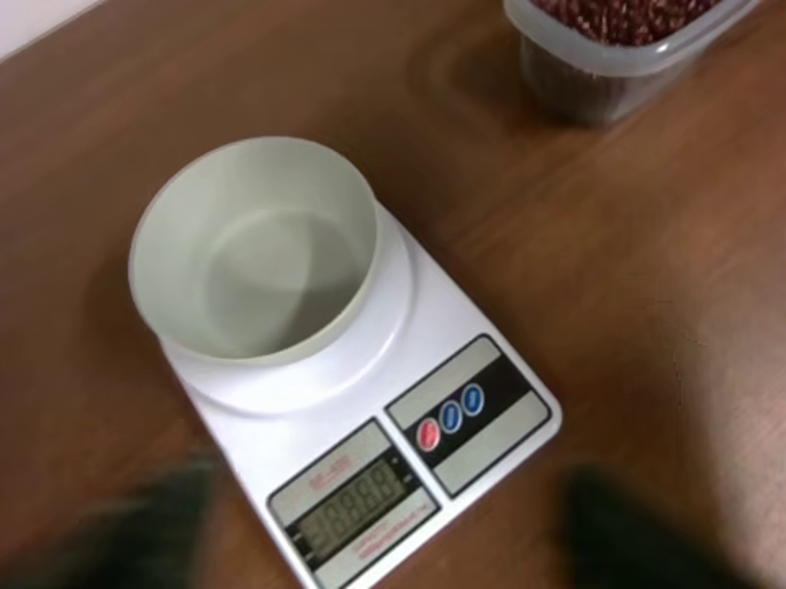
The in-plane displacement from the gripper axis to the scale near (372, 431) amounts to 0.4 inches to the left and 4.3 inches down.
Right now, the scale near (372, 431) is 7.0 inches from the gripper tips.
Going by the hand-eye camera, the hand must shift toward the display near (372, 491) down.
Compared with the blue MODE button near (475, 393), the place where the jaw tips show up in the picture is lower.
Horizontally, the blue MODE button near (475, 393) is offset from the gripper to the right.
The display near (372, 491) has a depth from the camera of 10.3 inches.
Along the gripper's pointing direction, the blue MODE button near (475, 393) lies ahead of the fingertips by 6.0 inches.
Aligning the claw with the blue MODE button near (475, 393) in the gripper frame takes 1.7 inches to the right and 3.7 inches down.
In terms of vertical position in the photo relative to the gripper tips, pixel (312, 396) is further up.
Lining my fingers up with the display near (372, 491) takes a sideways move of 0.4 inches to the left.
